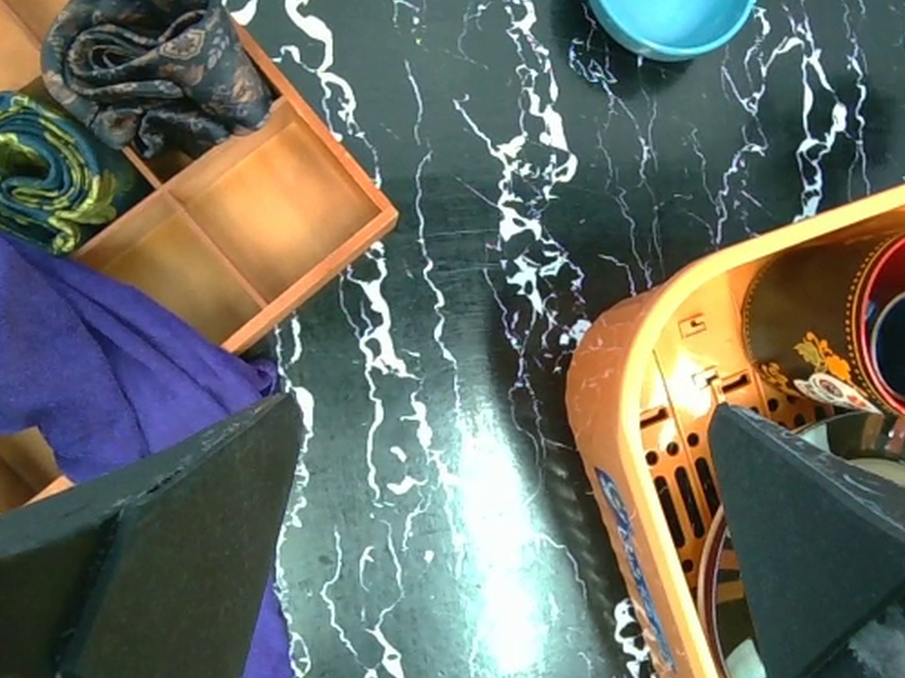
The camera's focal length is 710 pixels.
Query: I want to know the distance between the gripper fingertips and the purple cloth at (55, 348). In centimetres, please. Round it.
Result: Close to 28 centimetres.
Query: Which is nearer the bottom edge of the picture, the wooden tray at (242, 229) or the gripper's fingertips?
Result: The gripper's fingertips are closer to the bottom edge than the wooden tray at (242, 229).
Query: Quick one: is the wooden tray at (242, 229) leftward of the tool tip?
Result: yep
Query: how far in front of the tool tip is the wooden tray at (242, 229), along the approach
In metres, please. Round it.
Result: Approx. 0.24 metres.
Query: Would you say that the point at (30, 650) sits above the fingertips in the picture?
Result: Nope.
